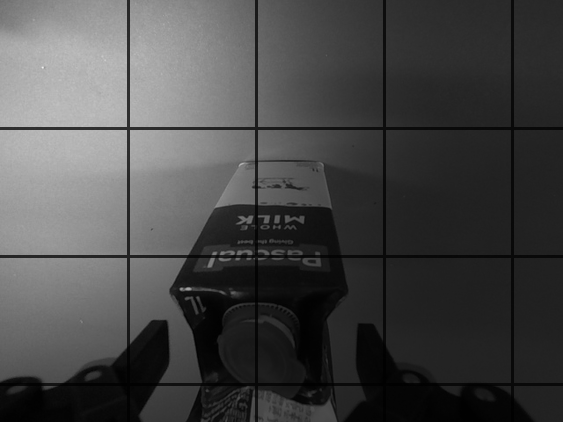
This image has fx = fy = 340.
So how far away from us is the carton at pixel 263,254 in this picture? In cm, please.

Roughly 14.7 cm from the viewpoint.

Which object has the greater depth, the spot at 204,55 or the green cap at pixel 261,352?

The spot at 204,55 is the farther one.

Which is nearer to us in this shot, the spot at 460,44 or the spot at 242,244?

That's the spot at 242,244.

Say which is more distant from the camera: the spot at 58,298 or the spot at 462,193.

The farther one is the spot at 58,298.

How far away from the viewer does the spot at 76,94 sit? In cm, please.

It's 28.3 cm away.

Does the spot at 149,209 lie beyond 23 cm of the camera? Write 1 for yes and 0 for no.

1

